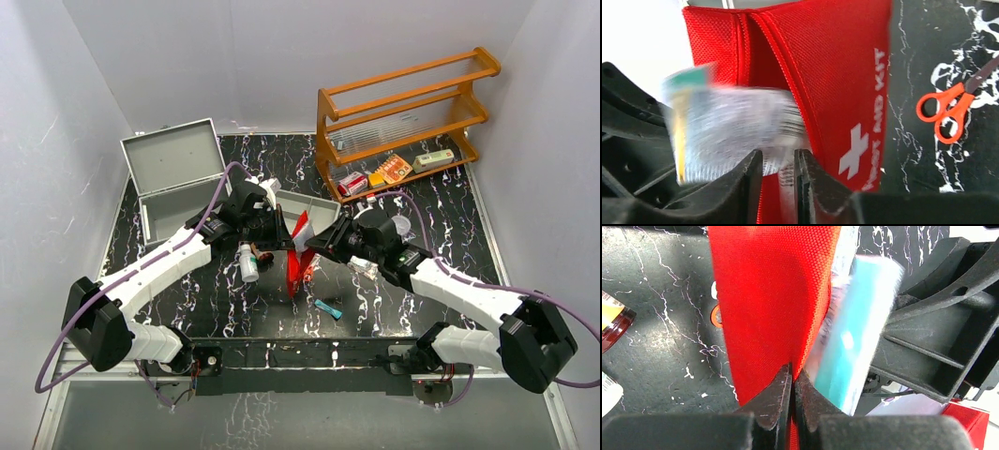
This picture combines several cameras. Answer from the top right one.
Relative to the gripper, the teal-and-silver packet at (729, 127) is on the left.
